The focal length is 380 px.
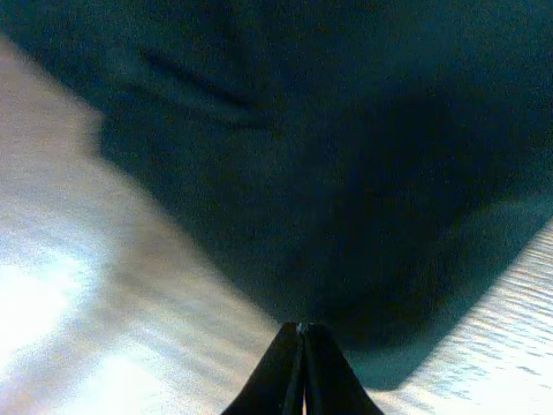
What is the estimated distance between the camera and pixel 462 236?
0.362 feet

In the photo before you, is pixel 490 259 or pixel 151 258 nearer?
pixel 490 259

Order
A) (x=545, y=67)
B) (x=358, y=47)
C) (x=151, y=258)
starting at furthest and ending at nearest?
1. (x=151, y=258)
2. (x=358, y=47)
3. (x=545, y=67)

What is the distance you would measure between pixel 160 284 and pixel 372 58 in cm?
12.2

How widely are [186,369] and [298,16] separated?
0.145 m

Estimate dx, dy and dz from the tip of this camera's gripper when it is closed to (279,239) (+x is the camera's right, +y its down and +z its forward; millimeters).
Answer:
(-5, -23, 45)

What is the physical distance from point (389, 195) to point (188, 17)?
102 millimetres

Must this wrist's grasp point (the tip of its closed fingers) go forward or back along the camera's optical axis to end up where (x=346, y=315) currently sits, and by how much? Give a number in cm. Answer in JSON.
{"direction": "forward", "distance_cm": 3.4}

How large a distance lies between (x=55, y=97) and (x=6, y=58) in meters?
0.039

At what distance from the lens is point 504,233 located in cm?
10.6

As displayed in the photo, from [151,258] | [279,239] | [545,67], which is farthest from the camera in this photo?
[151,258]

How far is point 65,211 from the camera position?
182 mm

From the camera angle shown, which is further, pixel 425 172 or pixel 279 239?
pixel 279 239

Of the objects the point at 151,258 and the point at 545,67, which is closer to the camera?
the point at 545,67

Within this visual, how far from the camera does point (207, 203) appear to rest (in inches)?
5.95

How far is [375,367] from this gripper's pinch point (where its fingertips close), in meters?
0.045

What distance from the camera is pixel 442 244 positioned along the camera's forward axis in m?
0.113

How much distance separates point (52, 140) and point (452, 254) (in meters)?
0.180

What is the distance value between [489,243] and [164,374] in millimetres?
140

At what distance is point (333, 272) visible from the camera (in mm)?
131

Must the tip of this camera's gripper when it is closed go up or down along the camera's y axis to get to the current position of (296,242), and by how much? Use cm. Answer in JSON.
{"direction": "up", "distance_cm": 2.2}

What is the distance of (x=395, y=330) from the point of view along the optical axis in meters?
0.121

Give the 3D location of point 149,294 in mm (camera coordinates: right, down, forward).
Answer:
(-54, 37, 165)

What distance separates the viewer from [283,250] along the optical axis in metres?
0.139

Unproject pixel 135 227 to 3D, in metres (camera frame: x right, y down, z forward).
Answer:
(-0.060, 0.009, 0.165)

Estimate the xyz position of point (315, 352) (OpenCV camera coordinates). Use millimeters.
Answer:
(8, 29, 75)

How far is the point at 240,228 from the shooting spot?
14.6 cm
